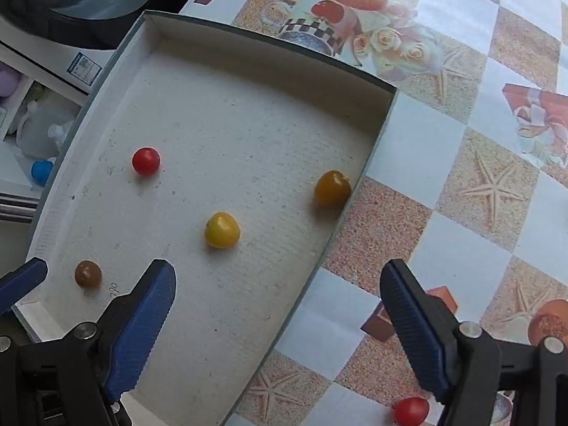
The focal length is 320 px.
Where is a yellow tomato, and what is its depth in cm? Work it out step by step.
Position in the image: (222, 230)
Edges: (222, 211), (222, 250)
Apparent span = 250 - 211 = 39 px
Physical span ≈ 2.3 cm
Depth = focal length · physical span / apparent span = 320 · 2.3 / 39 = 18.9 cm
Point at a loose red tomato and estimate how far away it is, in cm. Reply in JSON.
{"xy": [411, 412], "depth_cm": 14.7}
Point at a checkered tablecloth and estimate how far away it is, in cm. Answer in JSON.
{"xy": [485, 116], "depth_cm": 18.6}
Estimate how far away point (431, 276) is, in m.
0.178
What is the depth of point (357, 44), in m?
0.216
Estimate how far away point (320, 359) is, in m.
0.182
